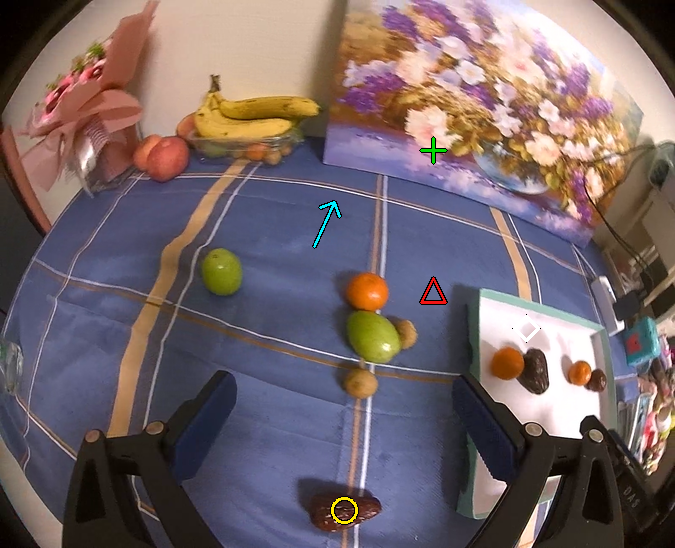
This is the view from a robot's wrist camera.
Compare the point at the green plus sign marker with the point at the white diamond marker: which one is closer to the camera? The point at the white diamond marker
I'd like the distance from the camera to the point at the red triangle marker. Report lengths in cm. Approximately 27.1 centimeters
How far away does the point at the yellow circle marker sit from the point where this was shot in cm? Approximately 13.9 centimeters
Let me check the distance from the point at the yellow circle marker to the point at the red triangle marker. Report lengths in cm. Approximately 23.0 centimeters
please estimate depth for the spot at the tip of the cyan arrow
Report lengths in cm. Approximately 32.1 centimeters
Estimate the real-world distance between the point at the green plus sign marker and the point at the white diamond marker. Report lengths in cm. Approximately 28.6 centimeters
